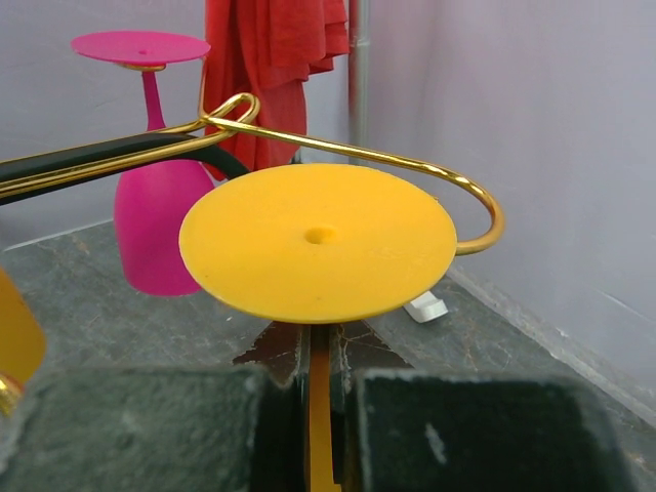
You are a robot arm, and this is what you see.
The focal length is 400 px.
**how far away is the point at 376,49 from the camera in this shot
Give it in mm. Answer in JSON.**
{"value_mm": 513}

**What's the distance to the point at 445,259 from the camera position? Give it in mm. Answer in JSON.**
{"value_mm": 98}

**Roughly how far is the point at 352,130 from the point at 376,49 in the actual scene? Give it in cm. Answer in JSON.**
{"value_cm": 13.0}

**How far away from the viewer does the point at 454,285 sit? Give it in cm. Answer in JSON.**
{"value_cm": 50.4}

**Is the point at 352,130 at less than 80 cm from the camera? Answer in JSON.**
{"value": true}

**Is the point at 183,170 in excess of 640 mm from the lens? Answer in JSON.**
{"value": false}

